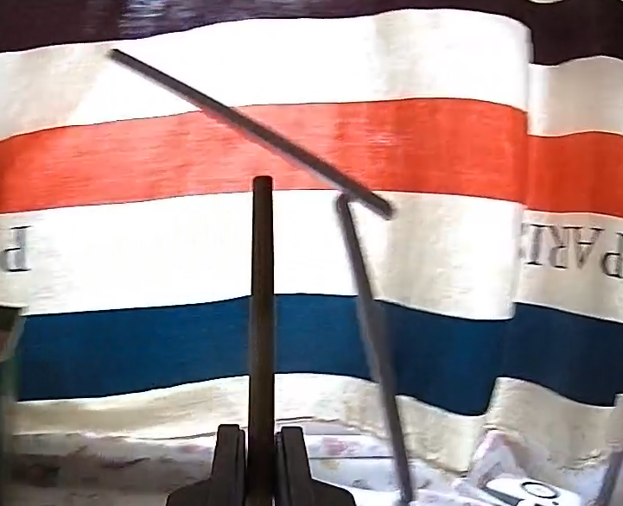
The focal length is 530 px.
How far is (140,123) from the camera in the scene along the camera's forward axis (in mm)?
369

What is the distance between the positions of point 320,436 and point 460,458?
145 millimetres

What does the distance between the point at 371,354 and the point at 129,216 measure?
0.196 m

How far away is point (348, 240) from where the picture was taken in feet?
1.134

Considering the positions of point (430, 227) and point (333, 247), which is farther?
point (333, 247)

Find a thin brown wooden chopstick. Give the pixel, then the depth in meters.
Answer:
(260, 419), 0.105 meters

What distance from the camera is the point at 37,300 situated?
1.126 feet

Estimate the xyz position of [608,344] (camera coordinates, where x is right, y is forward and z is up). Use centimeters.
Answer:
(22.6, 35.2, -6.2)

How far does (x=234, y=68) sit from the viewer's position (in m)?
0.367

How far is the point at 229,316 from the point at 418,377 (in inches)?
5.66

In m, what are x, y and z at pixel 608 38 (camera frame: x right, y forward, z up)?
(0.245, 0.360, 0.179)

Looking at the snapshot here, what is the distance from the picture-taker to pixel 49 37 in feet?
0.967

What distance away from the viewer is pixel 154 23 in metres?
0.364

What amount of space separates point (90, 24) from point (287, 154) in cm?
16.8

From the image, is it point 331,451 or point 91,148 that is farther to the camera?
point 331,451

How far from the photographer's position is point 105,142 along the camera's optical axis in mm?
365

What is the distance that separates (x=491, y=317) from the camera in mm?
335

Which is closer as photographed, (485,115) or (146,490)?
(485,115)
